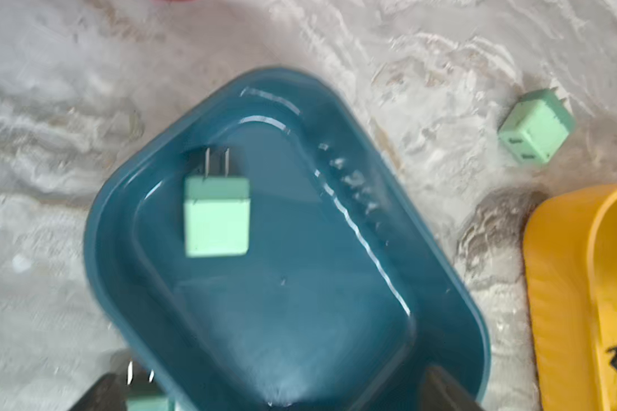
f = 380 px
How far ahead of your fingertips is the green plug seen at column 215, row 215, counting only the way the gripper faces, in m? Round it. I'd say 0.13 m.
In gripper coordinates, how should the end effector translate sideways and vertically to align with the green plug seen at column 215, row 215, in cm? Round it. Move the gripper 4 cm to the left and 4 cm down.
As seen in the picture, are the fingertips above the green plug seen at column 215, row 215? No.
